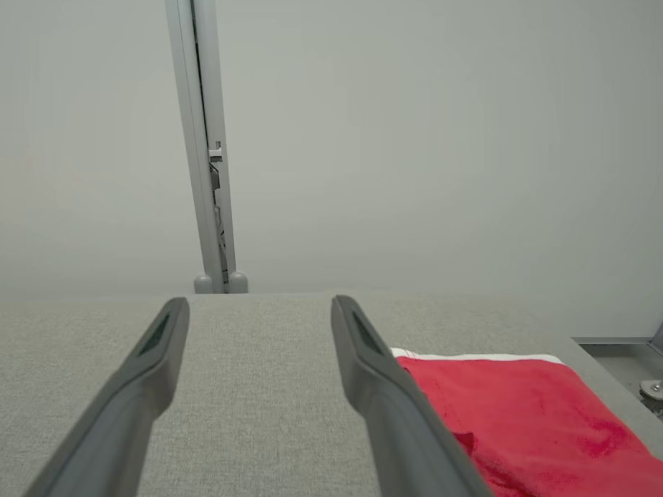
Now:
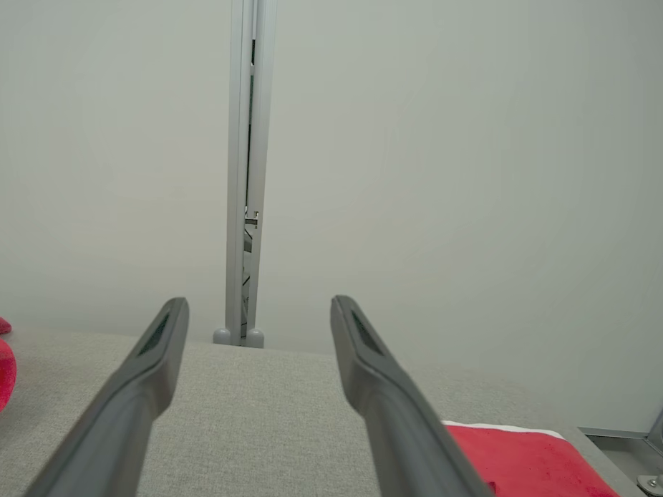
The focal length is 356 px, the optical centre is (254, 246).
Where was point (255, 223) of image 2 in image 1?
[219, 159]
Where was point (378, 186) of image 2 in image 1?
[354, 100]
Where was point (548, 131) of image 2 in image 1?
[546, 13]
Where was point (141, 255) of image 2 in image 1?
[105, 208]
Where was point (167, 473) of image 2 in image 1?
hidden
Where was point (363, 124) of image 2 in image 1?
[330, 27]
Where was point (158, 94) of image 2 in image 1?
[88, 19]
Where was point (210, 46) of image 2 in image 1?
out of view
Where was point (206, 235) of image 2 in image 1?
[171, 179]
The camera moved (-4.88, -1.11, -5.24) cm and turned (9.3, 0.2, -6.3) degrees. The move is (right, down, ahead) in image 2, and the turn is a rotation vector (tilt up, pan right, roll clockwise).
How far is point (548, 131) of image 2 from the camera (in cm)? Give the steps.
Match in image 1: (546, 13)
Lens distortion: too large to triangulate
Depth ≈ 59.5 cm
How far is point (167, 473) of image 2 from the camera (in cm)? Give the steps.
Match in image 1: hidden, so can't triangulate
Depth ≈ 26.8 cm
